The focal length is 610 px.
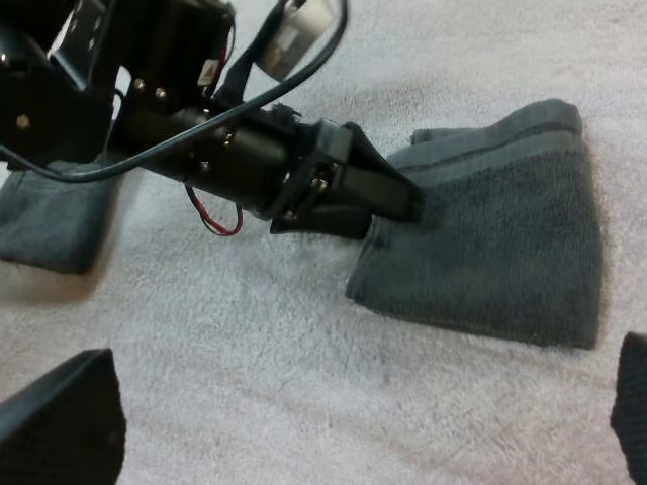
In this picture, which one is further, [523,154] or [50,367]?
[50,367]

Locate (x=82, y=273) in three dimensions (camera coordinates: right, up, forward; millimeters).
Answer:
(-226, -19, 565)

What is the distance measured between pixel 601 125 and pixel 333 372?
245mm

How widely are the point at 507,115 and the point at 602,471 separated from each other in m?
0.25

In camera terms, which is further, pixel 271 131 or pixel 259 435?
pixel 259 435

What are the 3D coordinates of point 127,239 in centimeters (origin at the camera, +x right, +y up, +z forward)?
(-18.4, 1.1, 56.0)

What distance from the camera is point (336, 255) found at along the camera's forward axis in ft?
1.51

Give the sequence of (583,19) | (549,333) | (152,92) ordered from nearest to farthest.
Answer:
1. (152,92)
2. (549,333)
3. (583,19)

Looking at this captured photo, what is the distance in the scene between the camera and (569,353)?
0.36 meters

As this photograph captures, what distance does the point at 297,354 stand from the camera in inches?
17.35

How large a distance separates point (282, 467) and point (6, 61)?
28.8 centimetres

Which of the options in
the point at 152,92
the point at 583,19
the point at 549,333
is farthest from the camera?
the point at 583,19

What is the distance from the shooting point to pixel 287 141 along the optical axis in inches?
13.61

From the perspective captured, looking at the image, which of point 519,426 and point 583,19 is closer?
point 519,426

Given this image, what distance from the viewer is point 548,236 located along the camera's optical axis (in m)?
0.40

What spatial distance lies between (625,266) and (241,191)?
233 millimetres

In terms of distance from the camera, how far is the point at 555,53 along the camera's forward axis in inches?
17.82

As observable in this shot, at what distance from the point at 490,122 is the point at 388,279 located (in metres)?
0.14

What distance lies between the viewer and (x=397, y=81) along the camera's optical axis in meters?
0.51

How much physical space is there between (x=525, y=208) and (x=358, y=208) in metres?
0.12

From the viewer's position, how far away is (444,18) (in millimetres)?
511

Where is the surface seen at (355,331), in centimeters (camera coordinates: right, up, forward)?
(1.7, -5.6, 42.9)

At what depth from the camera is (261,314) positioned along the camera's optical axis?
1.534 ft
